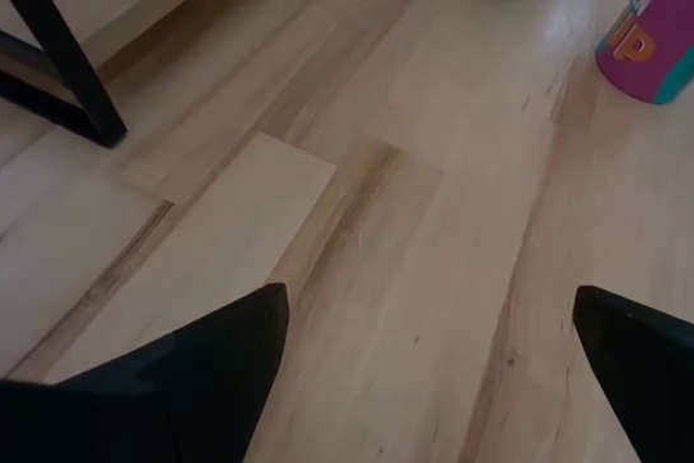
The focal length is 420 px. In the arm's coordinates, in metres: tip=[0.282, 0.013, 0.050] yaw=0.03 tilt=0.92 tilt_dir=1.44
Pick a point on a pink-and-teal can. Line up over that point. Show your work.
Pink-and-teal can: pixel (667, 46)
Where the gripper would land: (395, 365)
Gap right in the image: about 0.147 m
Gap up in the image: about 0.176 m
Image right, in the arm's axes = (cos(yaw), sin(yaw)) = (cos(0.03), sin(0.03)) = (1.000, 0.030)
Image up, in the arm's axes = (-sin(yaw), cos(yaw)) = (-0.030, 1.000)
Move = gap right * image right + gap up * image up = 0.147 * (1.000, 0.030) + 0.176 * (-0.030, 1.000) = (0.142, 0.180) m
Target = tip + move = (0.282, 0.013) + (0.142, 0.180) = (0.424, 0.193) m
Distance to move = sqrt(0.142^2 + 0.180^2) = 0.229 m
Lined up before moving (within 0.02 m)? 0.229 >= 0.02, so no
